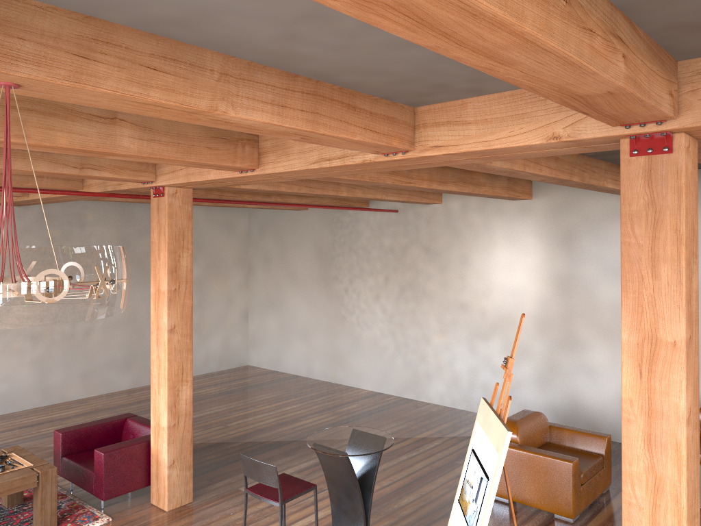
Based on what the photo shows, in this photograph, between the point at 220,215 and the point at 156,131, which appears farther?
the point at 220,215

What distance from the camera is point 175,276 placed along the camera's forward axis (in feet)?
19.1

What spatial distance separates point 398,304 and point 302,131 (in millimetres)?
7166

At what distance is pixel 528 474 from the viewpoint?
574cm

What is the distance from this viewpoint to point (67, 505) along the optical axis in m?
5.83

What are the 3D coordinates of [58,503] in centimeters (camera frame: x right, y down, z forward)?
(-283, 260, 588)

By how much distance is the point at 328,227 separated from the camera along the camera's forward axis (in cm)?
1098

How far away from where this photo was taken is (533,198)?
843 cm

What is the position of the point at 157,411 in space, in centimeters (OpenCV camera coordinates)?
(-187, 171, 585)

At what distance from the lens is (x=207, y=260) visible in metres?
11.7

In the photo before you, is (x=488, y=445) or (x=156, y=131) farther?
(x=156, y=131)

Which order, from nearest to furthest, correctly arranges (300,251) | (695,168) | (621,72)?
(621,72) → (695,168) → (300,251)

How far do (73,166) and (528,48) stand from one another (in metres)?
4.38

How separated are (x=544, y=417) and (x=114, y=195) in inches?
200

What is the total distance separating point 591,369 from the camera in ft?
25.9

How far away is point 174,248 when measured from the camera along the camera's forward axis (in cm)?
581

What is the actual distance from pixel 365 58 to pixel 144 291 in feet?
29.4

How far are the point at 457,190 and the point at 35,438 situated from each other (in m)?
6.25

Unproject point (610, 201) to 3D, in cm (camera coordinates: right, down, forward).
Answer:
(332, -43, 776)

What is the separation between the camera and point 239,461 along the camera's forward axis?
7.03 m

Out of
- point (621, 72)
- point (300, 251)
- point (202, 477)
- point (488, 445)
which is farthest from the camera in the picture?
point (300, 251)

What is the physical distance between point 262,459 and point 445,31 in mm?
6470

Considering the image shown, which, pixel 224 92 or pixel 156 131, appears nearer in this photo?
pixel 224 92
